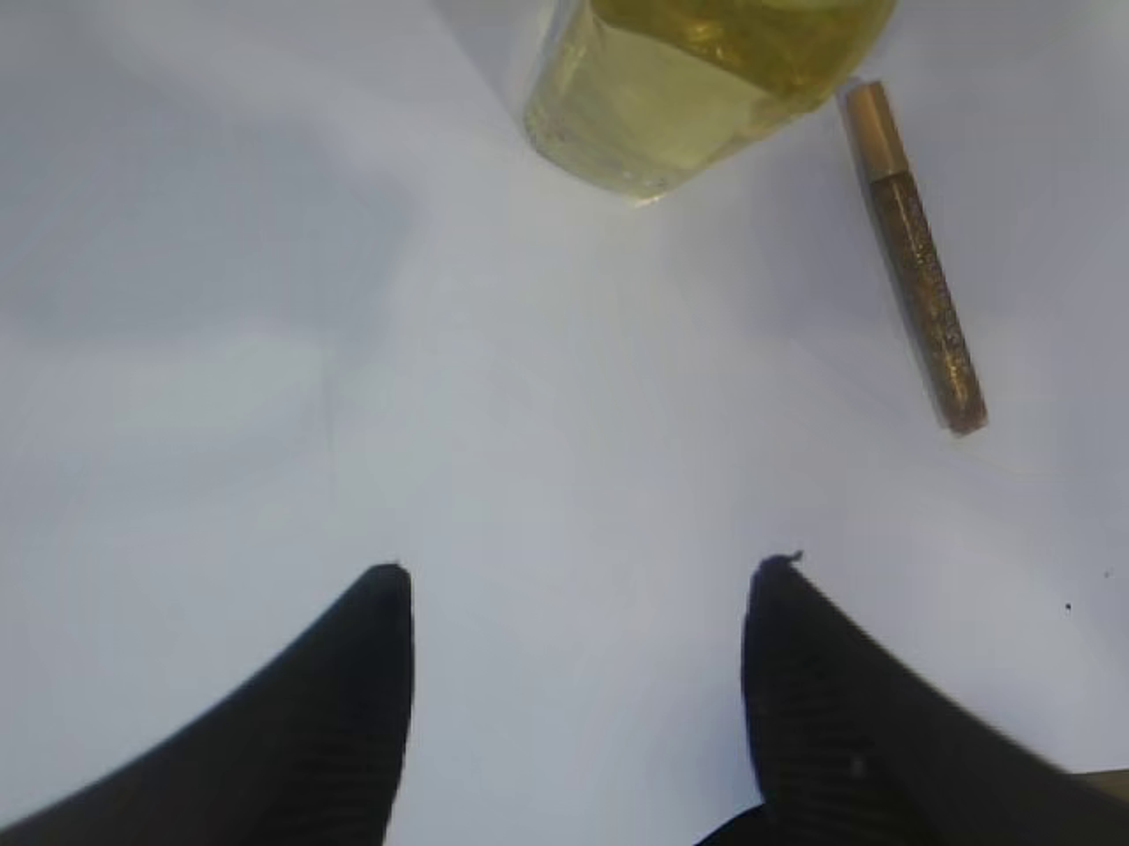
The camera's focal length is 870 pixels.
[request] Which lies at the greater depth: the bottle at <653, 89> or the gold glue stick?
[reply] gold glue stick
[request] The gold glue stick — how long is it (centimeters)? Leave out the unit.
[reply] 12.9
